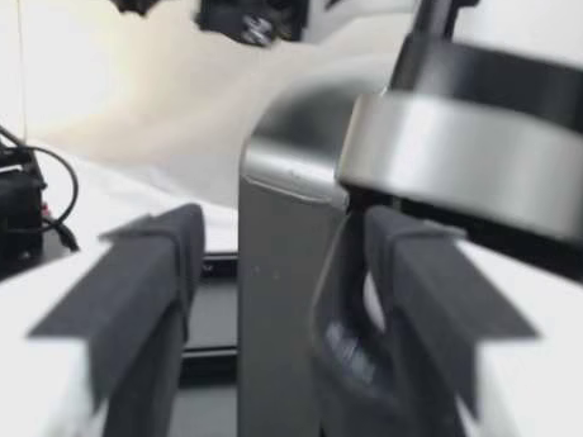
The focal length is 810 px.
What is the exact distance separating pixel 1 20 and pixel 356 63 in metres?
0.706

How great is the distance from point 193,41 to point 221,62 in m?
0.041

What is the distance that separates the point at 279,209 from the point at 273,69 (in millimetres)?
596

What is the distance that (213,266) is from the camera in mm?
836

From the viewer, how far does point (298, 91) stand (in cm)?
40.9

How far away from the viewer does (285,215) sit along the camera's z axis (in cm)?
38.0

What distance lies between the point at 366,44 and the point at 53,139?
1.404 ft

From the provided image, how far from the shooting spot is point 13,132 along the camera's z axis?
106.4cm

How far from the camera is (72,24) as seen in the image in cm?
98.5

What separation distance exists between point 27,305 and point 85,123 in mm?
987

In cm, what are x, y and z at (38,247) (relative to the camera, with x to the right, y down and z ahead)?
(-20.7, 2.4, 66.1)

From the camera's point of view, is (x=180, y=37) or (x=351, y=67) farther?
(x=180, y=37)

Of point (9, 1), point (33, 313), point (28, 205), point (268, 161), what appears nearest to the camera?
point (33, 313)

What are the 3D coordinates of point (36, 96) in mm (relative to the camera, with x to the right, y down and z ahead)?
(-328, -156, 1036)

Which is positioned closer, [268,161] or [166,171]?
[268,161]

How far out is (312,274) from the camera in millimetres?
386

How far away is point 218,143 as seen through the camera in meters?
0.990

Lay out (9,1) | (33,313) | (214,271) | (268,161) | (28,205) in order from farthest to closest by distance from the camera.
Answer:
(9,1) > (214,271) > (28,205) > (268,161) > (33,313)

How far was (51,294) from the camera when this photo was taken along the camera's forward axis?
8.2 centimetres

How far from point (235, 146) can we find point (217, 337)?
32.4 centimetres

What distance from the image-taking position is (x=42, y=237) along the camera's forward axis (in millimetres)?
671

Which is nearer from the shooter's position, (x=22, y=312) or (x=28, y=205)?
(x=22, y=312)

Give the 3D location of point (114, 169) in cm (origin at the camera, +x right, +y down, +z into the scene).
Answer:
(-22.6, -6.3, 103.4)
